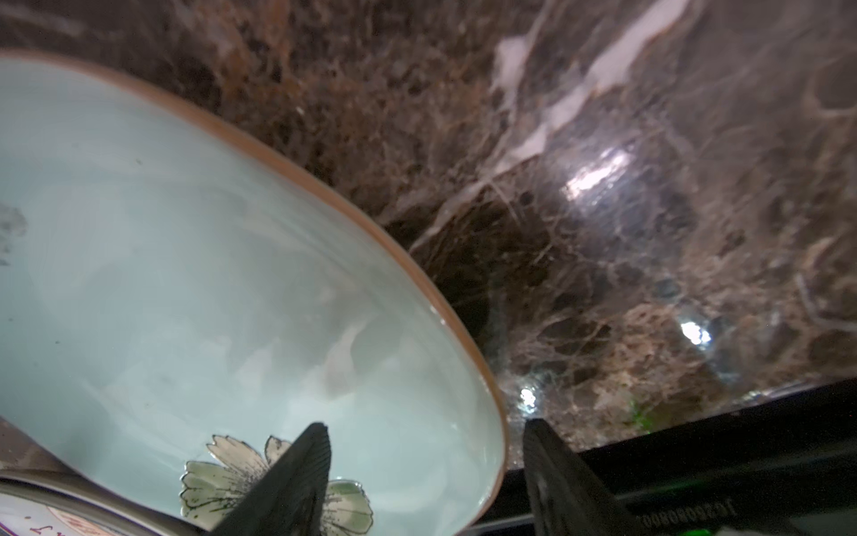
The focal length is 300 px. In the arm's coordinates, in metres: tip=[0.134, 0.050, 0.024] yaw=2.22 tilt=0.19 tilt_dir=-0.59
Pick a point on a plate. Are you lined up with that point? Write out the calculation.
Plate: at (215, 311)
Where the gripper would land: (429, 416)
Offset right in the picture ≈ -0.071 m
Offset up in the picture ≈ 0.030 m
Picture right, in the arm's axes = (cos(yaw), sin(yaw)) = (cos(2.22), sin(2.22)) = (-0.605, 0.797)
Picture up, in the arm's axes = (-sin(yaw), cos(yaw)) = (-0.797, -0.605)
Move = offset right * picture right + offset up * picture up = -0.071 * (-0.605, 0.797) + 0.030 * (-0.797, -0.605) = (0.019, -0.075) m
Target = tip + move = (0.134, 0.050) + (0.019, -0.075) = (0.153, -0.025) m
Distance to move = sqrt(0.019^2 + (-0.075)^2) = 0.077 m
Lined up (within 0.02 m)? 0.077 >= 0.02, so no
